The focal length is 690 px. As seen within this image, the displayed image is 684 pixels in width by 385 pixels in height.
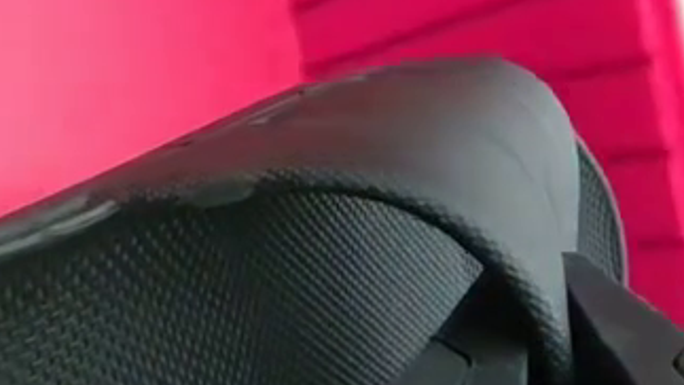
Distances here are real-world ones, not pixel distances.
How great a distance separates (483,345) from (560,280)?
0.021 m

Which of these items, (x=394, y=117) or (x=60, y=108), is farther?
(x=60, y=108)

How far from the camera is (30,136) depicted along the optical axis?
0.277 m

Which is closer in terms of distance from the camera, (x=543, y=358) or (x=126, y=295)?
(x=543, y=358)

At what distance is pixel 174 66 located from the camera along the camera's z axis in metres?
0.313

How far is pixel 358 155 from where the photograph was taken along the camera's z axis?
0.271ft

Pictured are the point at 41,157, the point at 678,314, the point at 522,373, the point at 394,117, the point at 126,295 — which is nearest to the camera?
the point at 522,373

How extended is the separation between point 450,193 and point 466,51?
8.09 inches

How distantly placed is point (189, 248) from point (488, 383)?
8.2cm

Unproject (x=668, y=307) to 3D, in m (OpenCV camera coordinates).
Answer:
(0.114, 0.041, 0.227)

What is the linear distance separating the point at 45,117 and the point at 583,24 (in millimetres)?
203

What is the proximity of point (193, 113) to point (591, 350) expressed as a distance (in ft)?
0.869

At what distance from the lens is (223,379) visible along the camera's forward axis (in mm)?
137

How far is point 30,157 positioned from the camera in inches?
10.88

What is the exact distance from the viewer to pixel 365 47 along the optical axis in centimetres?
31.8

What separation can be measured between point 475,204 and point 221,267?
68mm

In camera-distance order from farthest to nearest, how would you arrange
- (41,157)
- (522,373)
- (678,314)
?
1. (41,157)
2. (678,314)
3. (522,373)

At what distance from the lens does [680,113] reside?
0.213 m

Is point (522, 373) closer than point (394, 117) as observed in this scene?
Yes

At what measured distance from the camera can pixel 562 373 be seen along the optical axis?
77 mm

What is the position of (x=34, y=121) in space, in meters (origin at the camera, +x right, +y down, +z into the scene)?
(-0.112, -0.027, 0.278)

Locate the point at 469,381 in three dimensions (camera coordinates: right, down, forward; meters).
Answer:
(0.012, 0.018, 0.064)

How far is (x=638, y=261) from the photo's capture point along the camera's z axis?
9.15 inches
